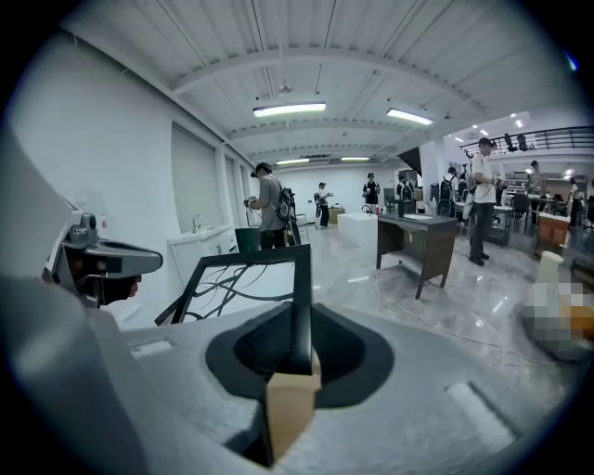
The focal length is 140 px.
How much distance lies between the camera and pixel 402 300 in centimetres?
116.8

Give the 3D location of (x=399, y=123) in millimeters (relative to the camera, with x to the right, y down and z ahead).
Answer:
(2597, -2943, 2643)

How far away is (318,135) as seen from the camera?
11.910 ft

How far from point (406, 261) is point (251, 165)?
532.2 cm

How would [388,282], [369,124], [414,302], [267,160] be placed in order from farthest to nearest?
[267,160] → [369,124] → [388,282] → [414,302]

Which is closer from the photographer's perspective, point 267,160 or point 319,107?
point 319,107

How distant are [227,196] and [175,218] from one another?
1869 mm

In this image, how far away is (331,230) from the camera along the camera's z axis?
15.407ft

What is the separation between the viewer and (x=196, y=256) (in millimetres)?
1455

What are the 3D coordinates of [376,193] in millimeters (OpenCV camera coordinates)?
(2233, -1251, 3766)

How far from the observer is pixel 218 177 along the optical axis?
3052mm

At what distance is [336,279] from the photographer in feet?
5.85

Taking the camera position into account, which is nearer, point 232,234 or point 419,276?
point 419,276

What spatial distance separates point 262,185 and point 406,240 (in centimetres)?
204.7

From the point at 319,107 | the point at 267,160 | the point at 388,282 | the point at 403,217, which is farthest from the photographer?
the point at 267,160

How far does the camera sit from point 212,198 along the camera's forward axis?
2808 mm

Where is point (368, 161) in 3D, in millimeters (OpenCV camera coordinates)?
(2738, -3008, 5017)

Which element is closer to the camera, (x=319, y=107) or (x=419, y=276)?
(x=419, y=276)

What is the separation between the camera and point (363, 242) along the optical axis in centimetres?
270.8

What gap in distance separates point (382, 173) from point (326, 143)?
273.0 centimetres

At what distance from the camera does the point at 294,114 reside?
2.48 metres

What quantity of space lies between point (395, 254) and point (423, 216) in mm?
664

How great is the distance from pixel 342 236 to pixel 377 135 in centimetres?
334.4
